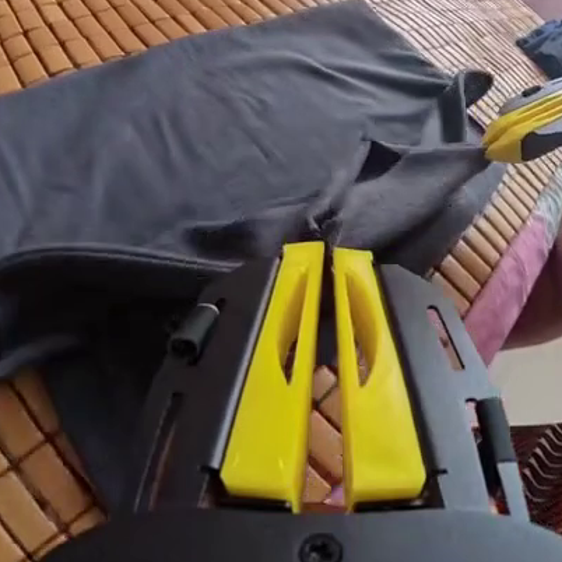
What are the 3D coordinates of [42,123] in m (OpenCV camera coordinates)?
(-0.177, -0.108, 0.245)

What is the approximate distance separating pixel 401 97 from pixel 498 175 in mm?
136

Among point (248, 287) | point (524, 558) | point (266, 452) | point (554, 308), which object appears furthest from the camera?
point (554, 308)

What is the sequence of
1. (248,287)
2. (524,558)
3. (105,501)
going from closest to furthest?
(524,558) → (248,287) → (105,501)

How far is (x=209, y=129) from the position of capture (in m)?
0.284

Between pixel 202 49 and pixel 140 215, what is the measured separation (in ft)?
0.626

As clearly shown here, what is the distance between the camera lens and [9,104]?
24.2 centimetres

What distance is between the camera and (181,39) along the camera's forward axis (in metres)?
0.323

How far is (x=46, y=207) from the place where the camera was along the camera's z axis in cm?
22.3

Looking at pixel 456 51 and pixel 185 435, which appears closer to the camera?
pixel 185 435

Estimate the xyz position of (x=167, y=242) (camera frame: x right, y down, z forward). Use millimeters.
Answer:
(-69, -22, 234)

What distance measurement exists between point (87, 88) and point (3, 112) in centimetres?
6.9

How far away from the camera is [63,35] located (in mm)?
292

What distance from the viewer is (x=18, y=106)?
244 mm

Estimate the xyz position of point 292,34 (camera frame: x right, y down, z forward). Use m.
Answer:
(0.006, -0.263, 0.371)

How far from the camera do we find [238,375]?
0.082 metres

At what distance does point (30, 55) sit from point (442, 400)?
38.9 centimetres

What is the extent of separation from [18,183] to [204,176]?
12.7 centimetres

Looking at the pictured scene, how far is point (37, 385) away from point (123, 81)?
23.3 centimetres

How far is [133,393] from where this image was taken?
196 mm

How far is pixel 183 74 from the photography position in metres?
0.304

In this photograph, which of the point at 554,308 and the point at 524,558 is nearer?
the point at 524,558
